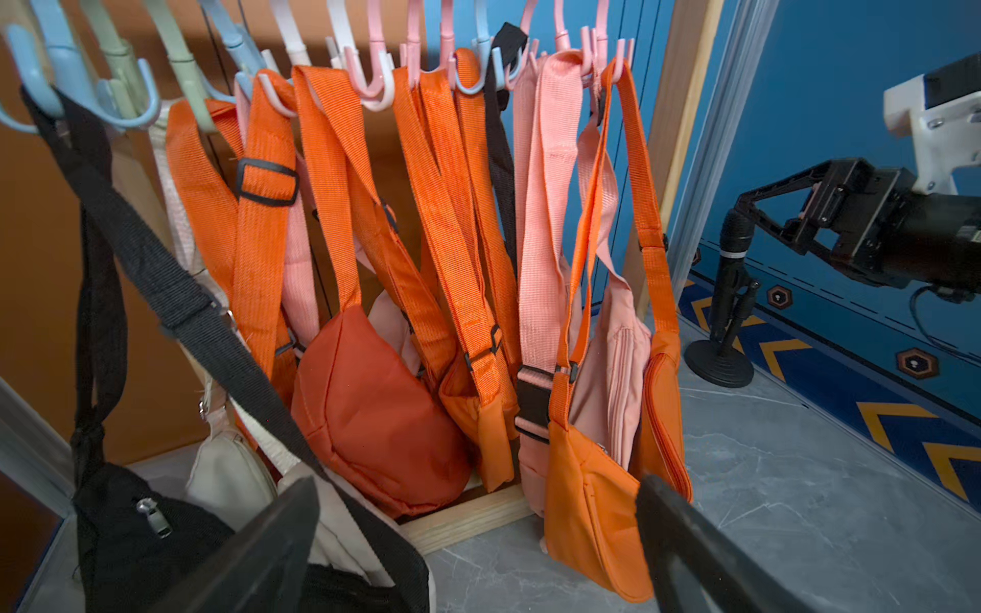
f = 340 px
Sweeping across the image from its right edge, which of the pink strap at pixel 298,273 or the orange strap at pixel 471,107 would the gripper draw level with first?
Answer:
The orange strap
With +z pointing forward from the camera, does the black strap at pixel 175,297 have the greater z coordinate compared with the orange strap at pixel 471,107?
Answer:
No
To move the orange strap at pixel 471,107 onto the spot of the black strap at pixel 175,297 by the shortest path, which way does it go in the image, left or right?
Answer:
Left
Trimming the image upward from its lower edge, which of the pink strap at pixel 298,273 or the orange strap at pixel 471,107 is the last to be trimmed off?
Answer:
The orange strap
Using clock directions with 12 straight ahead, is the pink strap at pixel 298,273 nearer 3 o'clock or 9 o'clock for someone behind the camera facing the same way?
Answer:
9 o'clock
